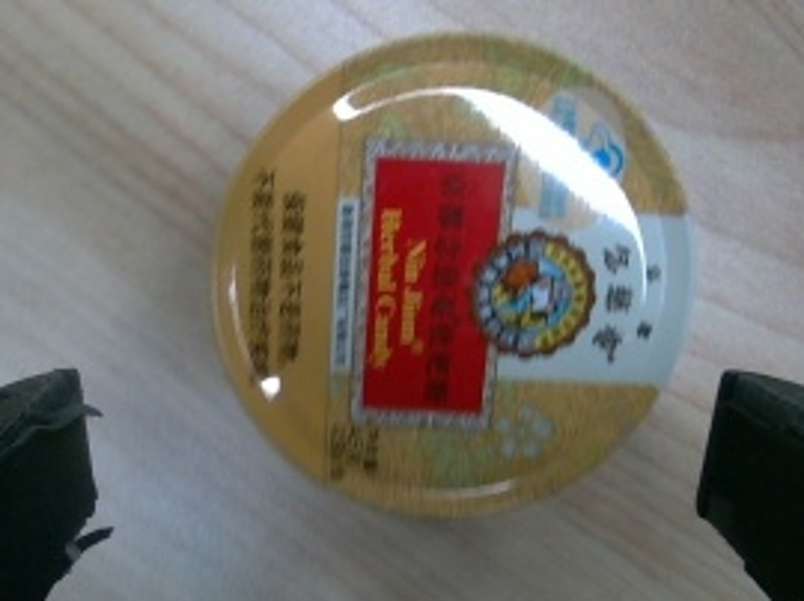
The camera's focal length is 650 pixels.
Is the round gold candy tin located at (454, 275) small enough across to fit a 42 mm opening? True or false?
false
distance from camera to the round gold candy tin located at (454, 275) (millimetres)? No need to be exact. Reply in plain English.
It's roughly 91 mm from the lens.
